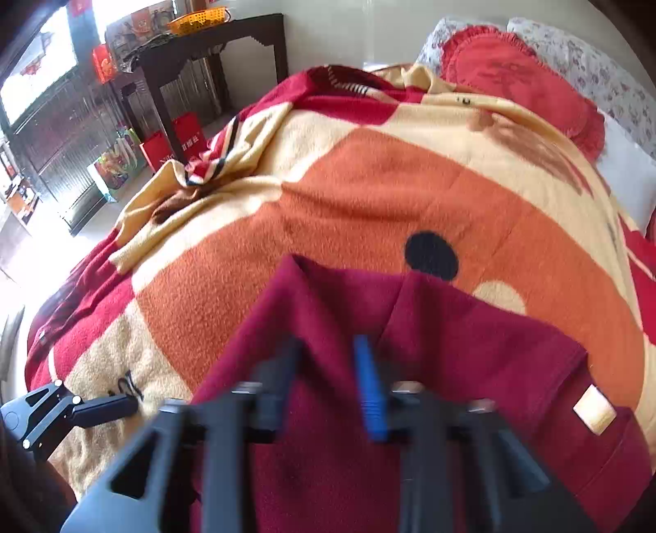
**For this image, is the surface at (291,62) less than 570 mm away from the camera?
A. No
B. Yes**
A

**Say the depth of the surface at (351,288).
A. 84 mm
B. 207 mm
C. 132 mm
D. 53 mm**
C

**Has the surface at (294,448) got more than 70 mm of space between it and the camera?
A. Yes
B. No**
A

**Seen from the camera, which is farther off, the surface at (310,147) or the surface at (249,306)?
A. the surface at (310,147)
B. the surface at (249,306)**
A

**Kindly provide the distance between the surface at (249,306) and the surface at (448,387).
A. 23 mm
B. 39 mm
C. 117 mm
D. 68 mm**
C

